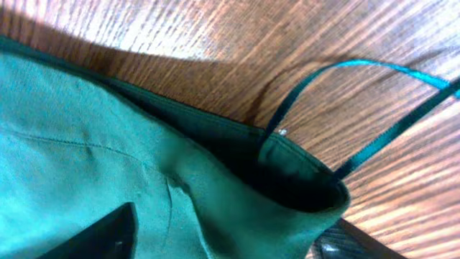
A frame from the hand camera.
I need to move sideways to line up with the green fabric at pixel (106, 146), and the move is 0.055 m left.
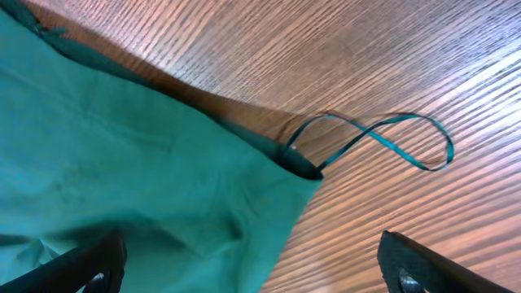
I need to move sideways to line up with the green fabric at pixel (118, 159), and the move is 0.111 m left.
